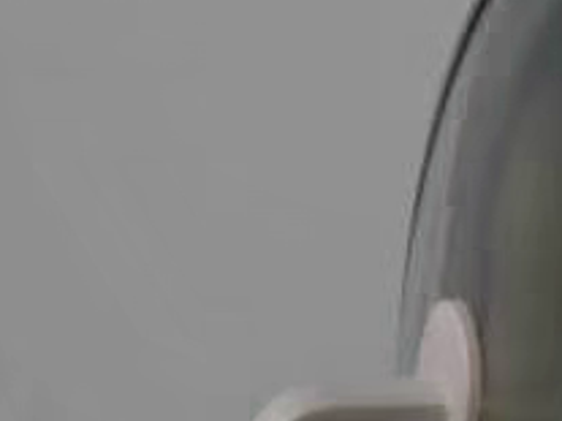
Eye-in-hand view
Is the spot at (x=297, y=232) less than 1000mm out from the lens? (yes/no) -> Yes.
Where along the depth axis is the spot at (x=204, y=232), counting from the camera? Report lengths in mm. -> 528mm.
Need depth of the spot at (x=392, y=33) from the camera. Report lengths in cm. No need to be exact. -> 53cm.
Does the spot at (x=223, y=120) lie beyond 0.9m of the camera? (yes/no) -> No.
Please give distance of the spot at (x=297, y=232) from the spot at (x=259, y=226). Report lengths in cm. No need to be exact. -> 2cm.
